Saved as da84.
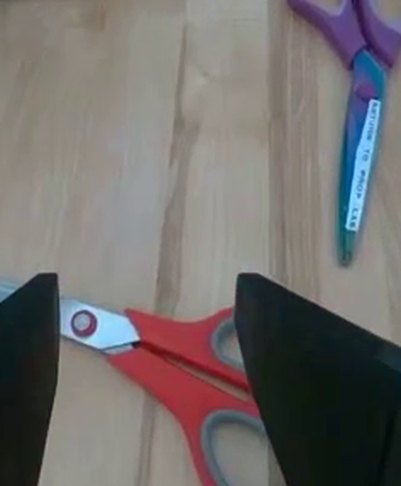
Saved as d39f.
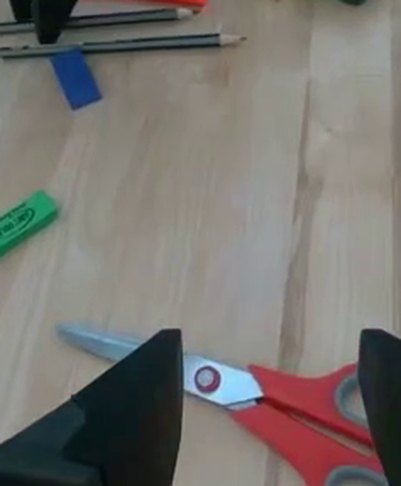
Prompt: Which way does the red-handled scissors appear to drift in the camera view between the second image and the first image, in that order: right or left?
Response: Left.

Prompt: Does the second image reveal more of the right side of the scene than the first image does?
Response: No.

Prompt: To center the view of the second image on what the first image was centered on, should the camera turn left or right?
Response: Right.

